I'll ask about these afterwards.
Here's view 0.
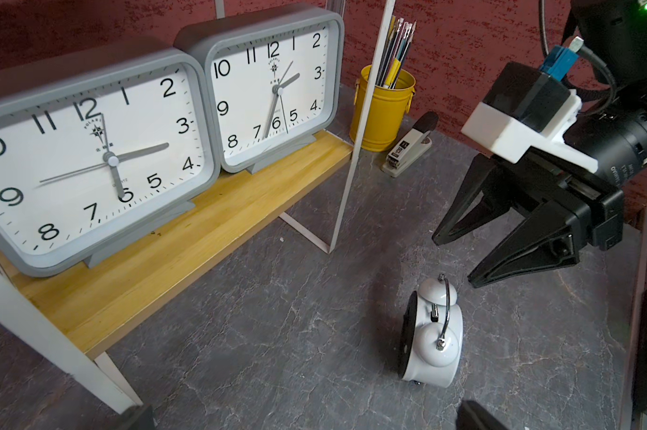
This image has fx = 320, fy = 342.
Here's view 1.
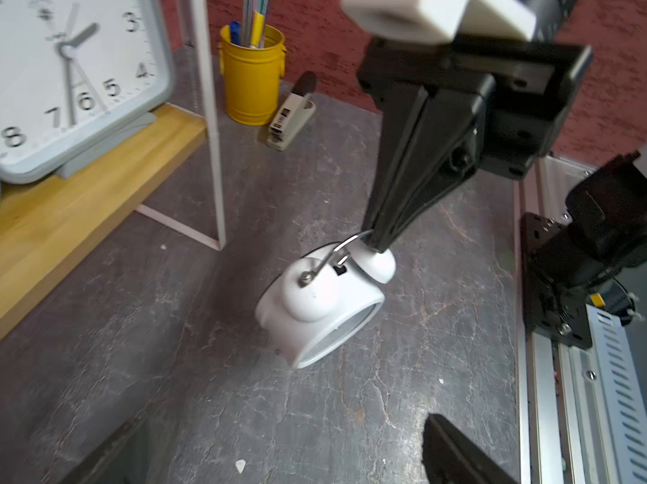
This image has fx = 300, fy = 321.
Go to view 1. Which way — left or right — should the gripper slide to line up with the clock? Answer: left
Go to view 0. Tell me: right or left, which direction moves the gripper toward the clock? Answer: left
